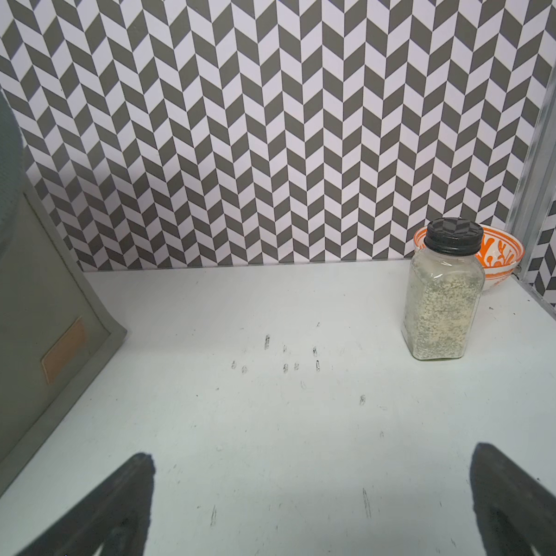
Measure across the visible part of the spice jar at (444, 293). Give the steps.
Actual size ~ 12.4 cm
Edges: (434, 360), (456, 218)
Size in pixels = sqrt((456 - 434)**2 + (360 - 218)**2) = 144 px
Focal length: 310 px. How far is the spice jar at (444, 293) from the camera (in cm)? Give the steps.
Depth = focal length * actual size / size in pixels = 310 * 12.4 / 144 = 26.7 cm
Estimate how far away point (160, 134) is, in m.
0.422
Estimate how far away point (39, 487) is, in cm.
22.2
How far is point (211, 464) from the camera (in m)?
0.231
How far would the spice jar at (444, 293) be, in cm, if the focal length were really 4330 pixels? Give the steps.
Depth = focal length * actual size / size in pixels = 4330 * 12.4 / 144 = 372.9 cm
